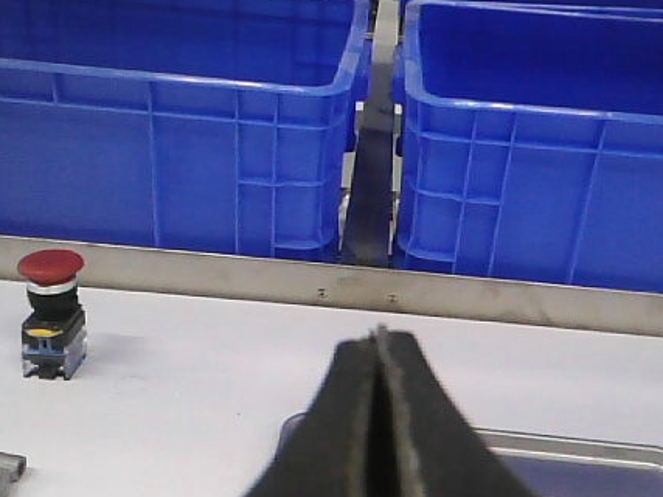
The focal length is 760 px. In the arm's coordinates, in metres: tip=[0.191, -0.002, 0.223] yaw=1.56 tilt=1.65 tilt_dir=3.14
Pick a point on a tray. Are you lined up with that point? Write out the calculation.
Tray: pixel (617, 491)
Where the gripper would land, going straight down: below the image
Offset right in the image ≈ 0.143 m
Offset up in the image ≈ 0.259 m
Image right, in the arm's axes = (cos(yaw), sin(yaw)) = (cos(1.56), sin(1.56)) = (0.011, 1.000)
Image up, in the arm's axes = (-sin(yaw), cos(yaw)) = (-1.000, 0.011)
Move = offset right * image right + offset up * image up = 0.143 * (0.011, 1.000) + 0.259 * (-1.000, 0.011) = (-0.257, 0.146) m
Goal = tip + move = (0.191, -0.002) + (-0.257, 0.146) = (-0.066, 0.144) m
Distance to move = sqrt((-0.257)^2 + 0.146^2) = 0.296 m
Lined up (within 0.02 m)? 0.296 >= 0.02, so no
